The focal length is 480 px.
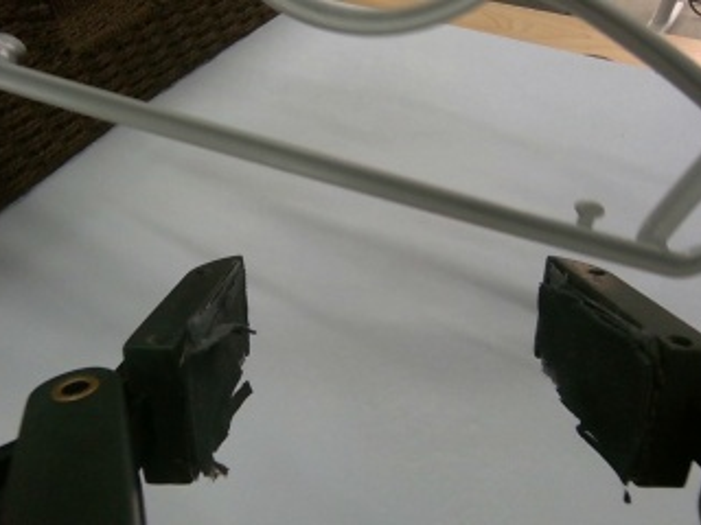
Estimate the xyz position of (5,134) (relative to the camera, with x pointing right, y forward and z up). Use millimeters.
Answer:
(-242, 331, 90)

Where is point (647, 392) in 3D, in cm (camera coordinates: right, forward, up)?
(4.4, 7.0, -1.9)

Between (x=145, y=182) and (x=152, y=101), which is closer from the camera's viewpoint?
(x=145, y=182)

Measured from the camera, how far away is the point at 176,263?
0.302 m

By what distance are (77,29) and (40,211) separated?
5.29 inches

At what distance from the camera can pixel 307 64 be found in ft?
1.392

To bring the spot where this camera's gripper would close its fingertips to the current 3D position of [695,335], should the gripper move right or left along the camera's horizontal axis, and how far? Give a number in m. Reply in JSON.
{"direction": "right", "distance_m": 0.042}

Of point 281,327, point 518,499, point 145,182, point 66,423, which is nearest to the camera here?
point 66,423

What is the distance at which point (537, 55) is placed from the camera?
0.399 meters

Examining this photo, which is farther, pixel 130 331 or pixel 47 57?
pixel 47 57

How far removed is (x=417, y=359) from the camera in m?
0.244

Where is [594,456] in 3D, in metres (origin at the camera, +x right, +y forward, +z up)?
(0.107, 0.206, -0.085)

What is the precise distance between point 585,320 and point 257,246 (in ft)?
0.792

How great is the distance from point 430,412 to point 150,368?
180 mm

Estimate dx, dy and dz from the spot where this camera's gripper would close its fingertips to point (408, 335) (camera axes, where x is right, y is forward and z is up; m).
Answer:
(0.022, 0.140, -0.030)

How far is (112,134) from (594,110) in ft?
1.241

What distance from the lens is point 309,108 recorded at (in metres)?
0.385

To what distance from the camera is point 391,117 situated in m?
0.367

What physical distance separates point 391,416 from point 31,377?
0.201m

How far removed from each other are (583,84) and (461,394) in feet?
0.910

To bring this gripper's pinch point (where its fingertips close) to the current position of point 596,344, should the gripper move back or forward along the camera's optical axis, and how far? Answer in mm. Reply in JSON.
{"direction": "back", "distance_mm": 31}

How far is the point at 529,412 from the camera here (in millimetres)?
221

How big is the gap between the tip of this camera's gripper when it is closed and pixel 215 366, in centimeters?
4.6

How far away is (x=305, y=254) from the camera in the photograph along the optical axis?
0.294 m

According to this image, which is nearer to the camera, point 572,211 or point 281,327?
point 281,327

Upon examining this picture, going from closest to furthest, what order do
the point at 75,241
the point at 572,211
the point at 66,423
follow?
the point at 66,423
the point at 572,211
the point at 75,241

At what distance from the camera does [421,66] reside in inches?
15.94
